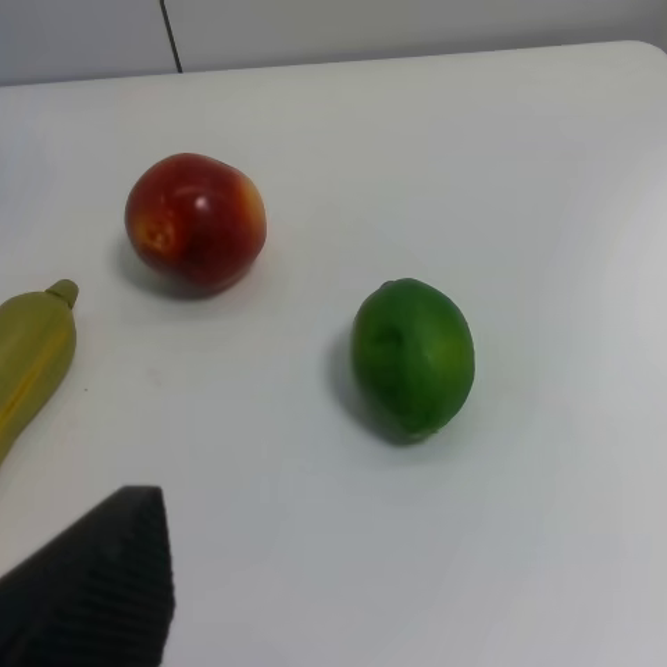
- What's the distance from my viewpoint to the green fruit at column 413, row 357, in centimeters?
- 42.2 cm
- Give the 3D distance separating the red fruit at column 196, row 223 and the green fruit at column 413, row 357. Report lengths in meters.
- 0.155 m
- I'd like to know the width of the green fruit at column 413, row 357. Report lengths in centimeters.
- 7.1 cm
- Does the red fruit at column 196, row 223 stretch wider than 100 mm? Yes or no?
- No
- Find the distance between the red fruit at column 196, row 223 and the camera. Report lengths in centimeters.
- 47.9 cm
